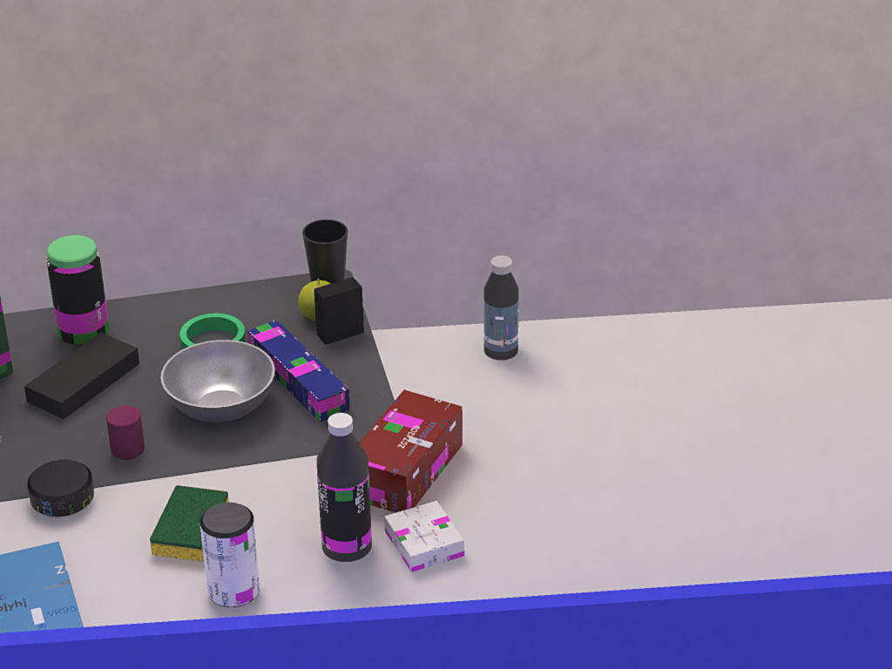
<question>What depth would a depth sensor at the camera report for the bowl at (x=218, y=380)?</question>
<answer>2.86 m</answer>
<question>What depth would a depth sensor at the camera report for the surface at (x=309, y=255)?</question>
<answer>3.00 m</answer>
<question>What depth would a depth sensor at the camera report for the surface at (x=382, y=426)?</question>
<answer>2.68 m</answer>
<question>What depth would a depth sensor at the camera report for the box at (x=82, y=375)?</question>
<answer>2.84 m</answer>
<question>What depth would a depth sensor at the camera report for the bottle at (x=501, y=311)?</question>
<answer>2.86 m</answer>
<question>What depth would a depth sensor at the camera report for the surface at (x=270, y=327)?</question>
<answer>2.92 m</answer>
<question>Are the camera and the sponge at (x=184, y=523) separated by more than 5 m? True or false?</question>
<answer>false</answer>
